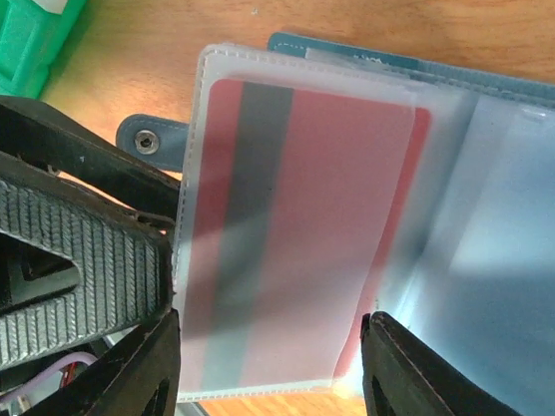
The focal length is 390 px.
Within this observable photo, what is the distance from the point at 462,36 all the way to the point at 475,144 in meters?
0.026

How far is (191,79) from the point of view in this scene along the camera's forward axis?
7.12 inches

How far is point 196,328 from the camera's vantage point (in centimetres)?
9.4

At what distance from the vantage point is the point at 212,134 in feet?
0.246

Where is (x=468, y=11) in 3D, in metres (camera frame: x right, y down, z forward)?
(0.046, -0.047, 0.092)

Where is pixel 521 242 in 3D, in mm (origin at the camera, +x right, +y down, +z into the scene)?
(56, 8, 92)

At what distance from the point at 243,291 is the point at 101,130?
0.738 ft

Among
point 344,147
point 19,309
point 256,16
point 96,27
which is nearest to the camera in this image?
point 19,309

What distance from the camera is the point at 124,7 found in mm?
221

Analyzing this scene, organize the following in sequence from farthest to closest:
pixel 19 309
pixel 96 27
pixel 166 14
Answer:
pixel 96 27 > pixel 166 14 > pixel 19 309

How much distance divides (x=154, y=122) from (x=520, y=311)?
0.115 metres

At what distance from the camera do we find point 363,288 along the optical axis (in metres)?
0.107

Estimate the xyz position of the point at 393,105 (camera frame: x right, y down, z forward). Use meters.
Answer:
(0.026, -0.023, 0.087)

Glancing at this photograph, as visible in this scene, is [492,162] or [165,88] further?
[165,88]

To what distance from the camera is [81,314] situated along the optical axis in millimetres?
66

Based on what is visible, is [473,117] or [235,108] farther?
[473,117]

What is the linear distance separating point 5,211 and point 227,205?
4.0 centimetres

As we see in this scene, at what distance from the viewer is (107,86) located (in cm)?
25.3

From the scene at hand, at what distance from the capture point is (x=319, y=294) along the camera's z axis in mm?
102

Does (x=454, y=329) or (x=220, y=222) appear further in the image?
(x=454, y=329)

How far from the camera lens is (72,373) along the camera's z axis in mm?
348

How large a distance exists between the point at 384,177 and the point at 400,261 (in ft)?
0.090
